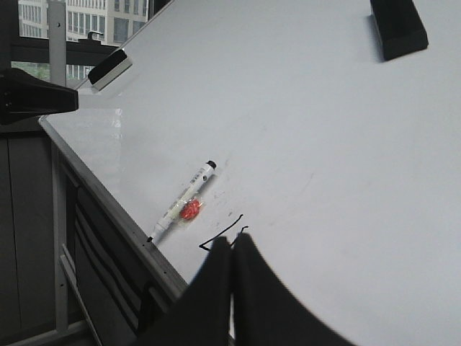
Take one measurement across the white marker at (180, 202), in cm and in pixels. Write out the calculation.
Actual size ≈ 12.6 cm
Opposite edges: (149, 241), (213, 162)
Apparent size = sqrt((213 - 149)^2 + (241 - 162)^2) = 102 px
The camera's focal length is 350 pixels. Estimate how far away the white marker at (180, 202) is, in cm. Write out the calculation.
Depth = focal length * actual size / apparent size = 350 * 12.6 / 102 = 43.2 cm
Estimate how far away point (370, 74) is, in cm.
45.6
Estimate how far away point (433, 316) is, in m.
0.27
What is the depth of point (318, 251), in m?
0.34
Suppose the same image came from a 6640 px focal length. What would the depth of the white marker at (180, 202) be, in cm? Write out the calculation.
Depth = focal length * actual size / apparent size = 6640 * 12.6 / 102 = 820.2 cm
